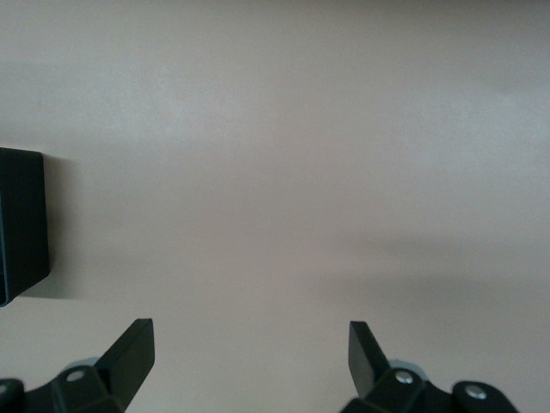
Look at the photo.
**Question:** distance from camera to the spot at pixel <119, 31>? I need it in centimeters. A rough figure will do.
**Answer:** 52 cm

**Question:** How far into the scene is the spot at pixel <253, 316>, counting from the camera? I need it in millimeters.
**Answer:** 584 mm

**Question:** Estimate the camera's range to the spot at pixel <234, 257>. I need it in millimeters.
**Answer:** 569 mm

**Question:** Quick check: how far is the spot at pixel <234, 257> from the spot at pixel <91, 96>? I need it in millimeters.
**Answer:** 351 mm

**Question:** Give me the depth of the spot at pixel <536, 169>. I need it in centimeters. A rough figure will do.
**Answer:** 53 cm

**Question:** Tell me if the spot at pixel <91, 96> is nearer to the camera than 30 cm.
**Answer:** nope

